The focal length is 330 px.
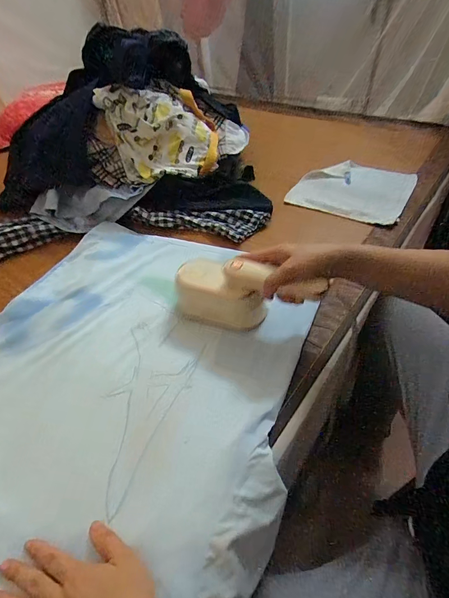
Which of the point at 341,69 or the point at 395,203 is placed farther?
the point at 341,69

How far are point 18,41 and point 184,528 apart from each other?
1.669 meters

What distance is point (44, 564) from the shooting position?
31.0 centimetres

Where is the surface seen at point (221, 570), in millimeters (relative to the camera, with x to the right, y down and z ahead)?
(-2, 255, 313)

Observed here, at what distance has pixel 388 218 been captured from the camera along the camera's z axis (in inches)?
25.88

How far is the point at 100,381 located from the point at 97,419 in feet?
0.174

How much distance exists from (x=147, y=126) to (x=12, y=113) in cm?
67.3

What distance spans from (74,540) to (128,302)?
325mm

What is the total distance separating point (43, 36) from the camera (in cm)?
130.0

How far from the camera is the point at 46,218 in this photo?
0.688m

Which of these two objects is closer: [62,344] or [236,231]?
[62,344]

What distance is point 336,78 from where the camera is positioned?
1.172 m

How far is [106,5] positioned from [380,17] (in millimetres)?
1028

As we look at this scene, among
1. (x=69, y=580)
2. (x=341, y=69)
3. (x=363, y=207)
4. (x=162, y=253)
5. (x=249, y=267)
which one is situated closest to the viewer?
(x=69, y=580)

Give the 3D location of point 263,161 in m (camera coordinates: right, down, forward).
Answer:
(0.124, -0.435, 1.058)

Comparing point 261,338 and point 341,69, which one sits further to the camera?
point 341,69

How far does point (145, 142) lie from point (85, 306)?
0.360 m

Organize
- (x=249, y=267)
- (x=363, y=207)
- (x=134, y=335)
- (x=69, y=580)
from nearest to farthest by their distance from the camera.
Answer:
(x=69, y=580) < (x=249, y=267) < (x=134, y=335) < (x=363, y=207)

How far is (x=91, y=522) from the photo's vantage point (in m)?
0.339

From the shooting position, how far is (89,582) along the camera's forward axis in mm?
292

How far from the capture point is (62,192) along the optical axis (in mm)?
675

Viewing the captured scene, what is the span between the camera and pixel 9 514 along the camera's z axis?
35.5 cm

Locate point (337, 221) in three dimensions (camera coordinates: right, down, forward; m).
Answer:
(0.236, -0.162, 0.699)
